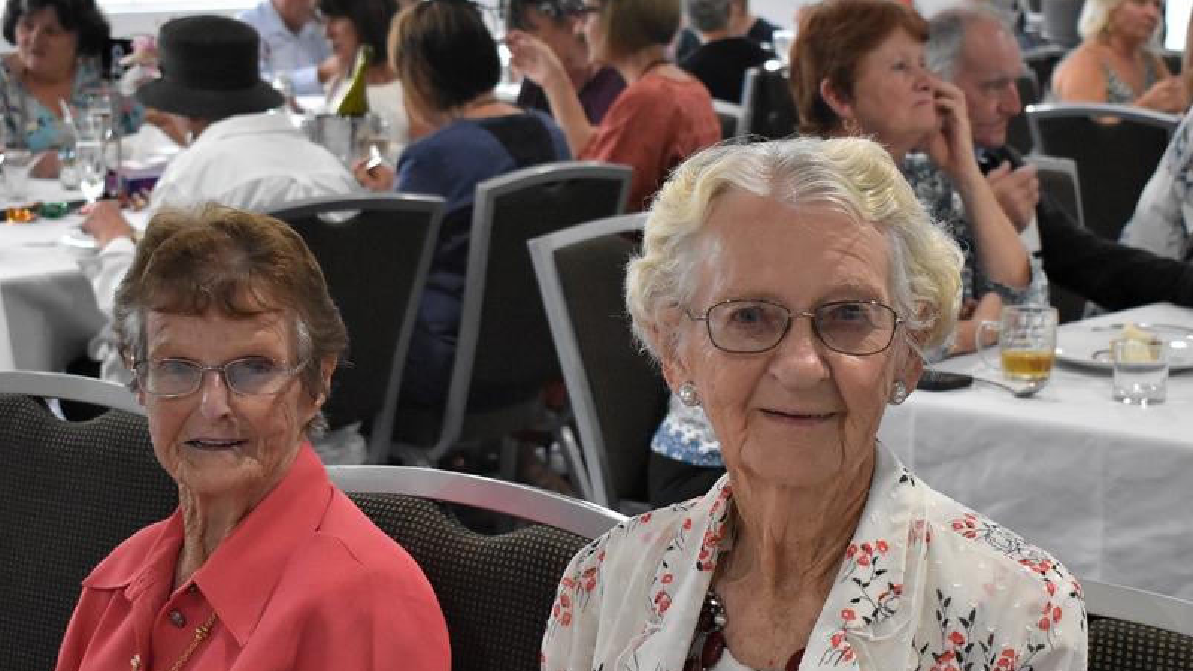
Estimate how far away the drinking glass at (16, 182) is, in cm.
492.6
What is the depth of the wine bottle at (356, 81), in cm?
562.1
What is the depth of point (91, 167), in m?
4.789
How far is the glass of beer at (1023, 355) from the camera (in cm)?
271.1
